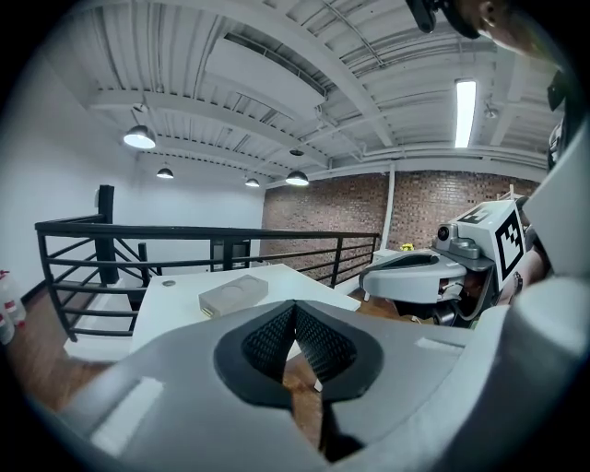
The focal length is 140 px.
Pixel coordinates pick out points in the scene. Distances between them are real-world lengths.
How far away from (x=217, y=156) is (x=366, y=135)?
420.5 cm

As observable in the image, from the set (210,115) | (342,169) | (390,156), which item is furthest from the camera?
(342,169)

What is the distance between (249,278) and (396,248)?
3.105 m

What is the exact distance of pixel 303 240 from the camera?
4.902m

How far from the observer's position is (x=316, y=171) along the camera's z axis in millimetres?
4499

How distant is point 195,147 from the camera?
3270mm

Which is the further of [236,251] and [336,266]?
[236,251]

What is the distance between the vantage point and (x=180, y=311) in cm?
36.3

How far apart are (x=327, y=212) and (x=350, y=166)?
4.736ft

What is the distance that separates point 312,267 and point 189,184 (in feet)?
19.705

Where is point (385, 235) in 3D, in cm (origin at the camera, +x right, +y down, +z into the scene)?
(194.1, 1.5, 266.8)

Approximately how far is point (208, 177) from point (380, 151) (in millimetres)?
6195

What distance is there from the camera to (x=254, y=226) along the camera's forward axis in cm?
692.8

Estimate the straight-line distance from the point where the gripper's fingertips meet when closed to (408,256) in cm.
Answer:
14.1

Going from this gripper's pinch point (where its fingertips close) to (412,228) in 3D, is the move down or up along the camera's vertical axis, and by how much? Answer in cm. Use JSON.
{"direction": "up", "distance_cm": 19.0}

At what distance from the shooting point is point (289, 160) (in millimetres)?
4572

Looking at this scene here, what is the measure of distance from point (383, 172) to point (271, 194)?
5010 mm

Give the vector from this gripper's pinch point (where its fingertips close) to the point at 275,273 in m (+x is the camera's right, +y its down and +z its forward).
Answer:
(-0.130, 0.185, 0.726)

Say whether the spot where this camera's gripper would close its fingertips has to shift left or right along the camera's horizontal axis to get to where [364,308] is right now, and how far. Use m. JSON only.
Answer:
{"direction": "right", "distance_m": 1.005}

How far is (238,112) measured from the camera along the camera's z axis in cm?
211.2

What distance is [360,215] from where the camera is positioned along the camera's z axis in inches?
127.81

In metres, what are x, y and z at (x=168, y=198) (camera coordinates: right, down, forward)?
(-4.943, -1.415, 4.230)

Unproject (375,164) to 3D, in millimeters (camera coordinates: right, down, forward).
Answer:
(1901, -1661, 2809)

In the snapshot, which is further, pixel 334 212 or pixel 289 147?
pixel 334 212

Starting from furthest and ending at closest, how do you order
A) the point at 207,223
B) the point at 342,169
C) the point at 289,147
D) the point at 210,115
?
the point at 207,223 → the point at 342,169 → the point at 289,147 → the point at 210,115

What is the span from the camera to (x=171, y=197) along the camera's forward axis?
4300 mm

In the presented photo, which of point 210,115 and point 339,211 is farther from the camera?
point 339,211
